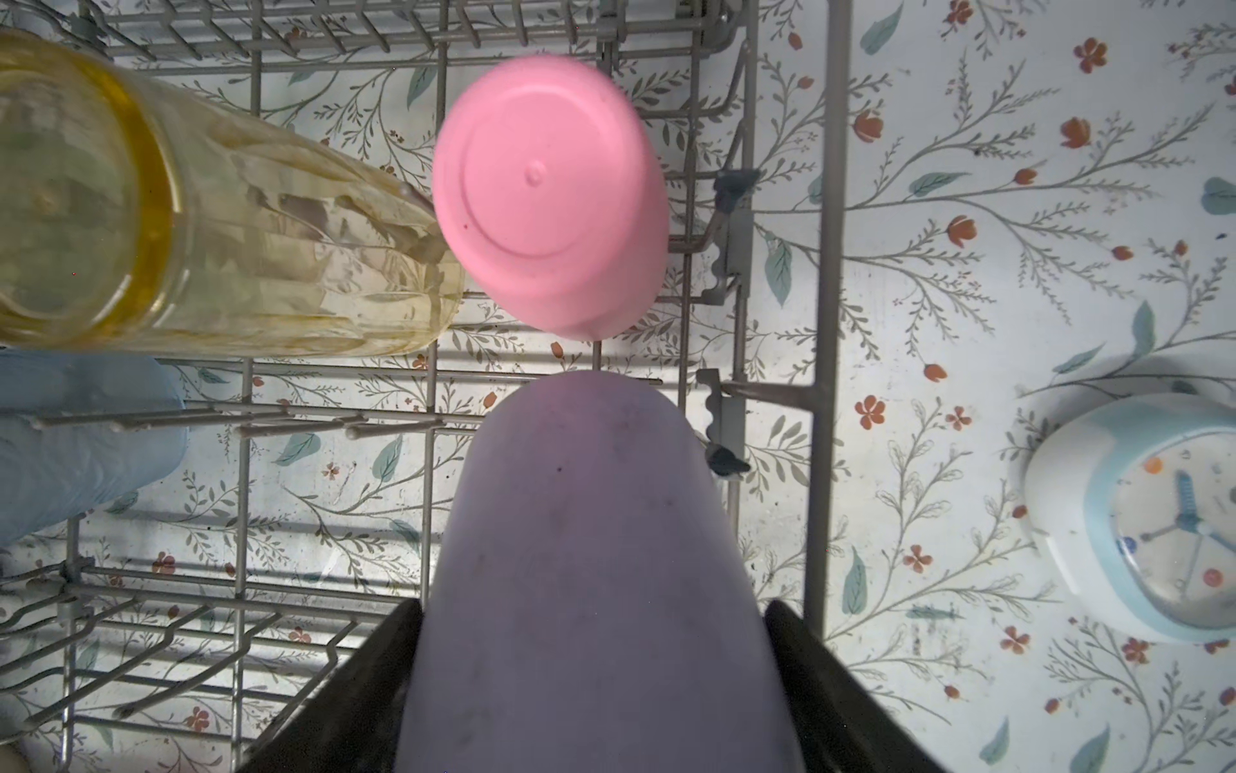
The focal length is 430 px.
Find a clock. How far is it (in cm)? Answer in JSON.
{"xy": [1096, 519], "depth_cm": 20.0}
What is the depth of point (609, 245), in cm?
11.5
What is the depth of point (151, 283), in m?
0.094
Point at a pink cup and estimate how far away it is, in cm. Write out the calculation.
Location: (551, 205)
Endpoints: (450, 246), (656, 157)
Size in pixels = √((656 − 450)² + (246 − 157)²) = 224 px
Real size ≈ 5.9 cm
Distance from the camera = focal length × real size ÷ size in pixels = 430 × 5.9 ÷ 224 = 11.3 cm
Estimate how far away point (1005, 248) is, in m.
0.236
